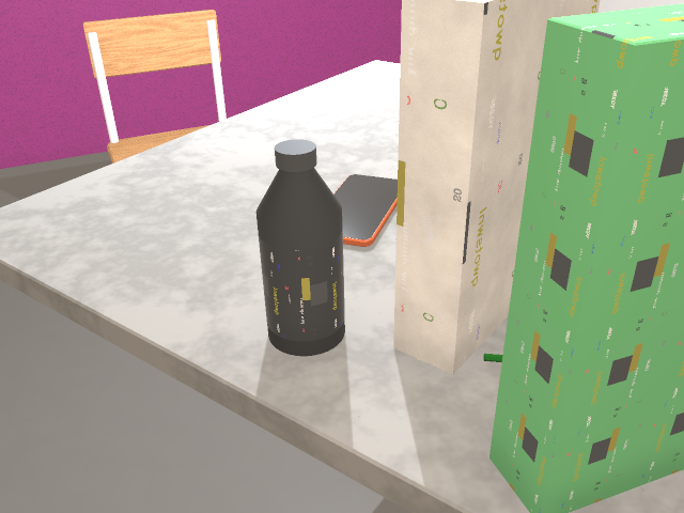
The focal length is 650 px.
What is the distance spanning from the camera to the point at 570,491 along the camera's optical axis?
1.248 ft

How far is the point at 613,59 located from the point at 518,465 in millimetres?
245

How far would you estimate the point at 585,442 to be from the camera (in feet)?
1.186

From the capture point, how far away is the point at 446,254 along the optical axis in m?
0.454

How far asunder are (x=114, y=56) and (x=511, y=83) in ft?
6.406

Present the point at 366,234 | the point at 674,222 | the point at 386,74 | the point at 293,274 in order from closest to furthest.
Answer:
the point at 674,222, the point at 293,274, the point at 366,234, the point at 386,74

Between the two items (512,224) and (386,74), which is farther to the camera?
(386,74)

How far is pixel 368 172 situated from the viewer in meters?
0.836

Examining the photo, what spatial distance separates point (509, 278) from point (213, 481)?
122.2 cm

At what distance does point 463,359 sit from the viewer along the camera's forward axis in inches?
19.99

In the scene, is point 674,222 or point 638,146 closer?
point 638,146

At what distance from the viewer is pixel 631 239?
0.968 feet

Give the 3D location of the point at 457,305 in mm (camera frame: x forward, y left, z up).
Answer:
(467, -83, -35)

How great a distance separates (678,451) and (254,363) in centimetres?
30.1

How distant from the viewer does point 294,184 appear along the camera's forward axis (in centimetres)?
46.5

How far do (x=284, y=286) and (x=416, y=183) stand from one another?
5.04 inches

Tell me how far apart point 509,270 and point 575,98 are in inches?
10.40

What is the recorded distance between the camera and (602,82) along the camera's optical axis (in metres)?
0.264

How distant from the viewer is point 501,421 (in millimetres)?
403

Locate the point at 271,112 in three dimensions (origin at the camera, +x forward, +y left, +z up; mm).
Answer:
(1051, 113, 231)

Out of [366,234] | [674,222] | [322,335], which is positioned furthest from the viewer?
[366,234]

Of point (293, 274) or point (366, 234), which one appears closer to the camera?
point (293, 274)

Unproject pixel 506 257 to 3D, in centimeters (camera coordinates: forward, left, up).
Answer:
(51.4, -12.9, 0.0)
